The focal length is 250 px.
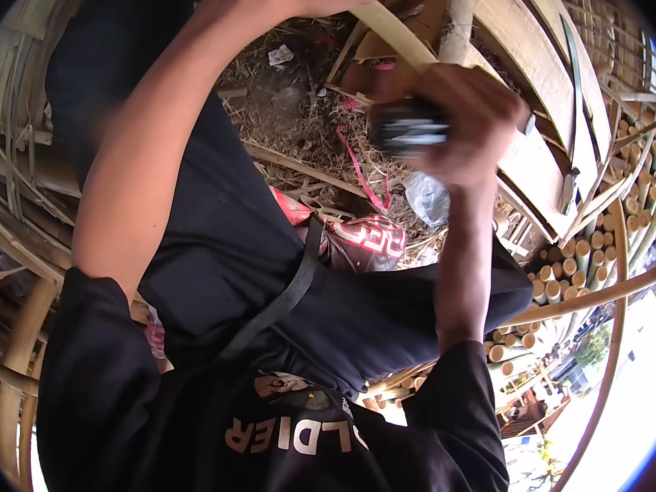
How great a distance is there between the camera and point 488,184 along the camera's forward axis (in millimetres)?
164

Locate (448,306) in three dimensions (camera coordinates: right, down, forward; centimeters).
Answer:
(15.2, 7.6, 28.6)

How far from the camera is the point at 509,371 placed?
3.330 ft

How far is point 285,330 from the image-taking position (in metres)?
0.285

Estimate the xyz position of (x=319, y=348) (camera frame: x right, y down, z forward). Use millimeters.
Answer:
(-11, 139, 322)

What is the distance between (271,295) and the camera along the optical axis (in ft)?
0.857

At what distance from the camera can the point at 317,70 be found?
0.438 m

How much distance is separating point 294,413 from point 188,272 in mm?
165

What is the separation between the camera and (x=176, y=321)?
0.245 meters

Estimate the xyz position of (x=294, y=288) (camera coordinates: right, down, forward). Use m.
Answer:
(-0.036, 0.046, 0.269)

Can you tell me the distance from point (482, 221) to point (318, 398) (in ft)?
0.712

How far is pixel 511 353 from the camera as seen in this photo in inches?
48.34

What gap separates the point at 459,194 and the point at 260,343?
0.269m

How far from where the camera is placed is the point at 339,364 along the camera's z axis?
350 mm

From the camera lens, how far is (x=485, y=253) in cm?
22.7

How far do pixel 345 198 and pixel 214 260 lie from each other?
1.517 feet
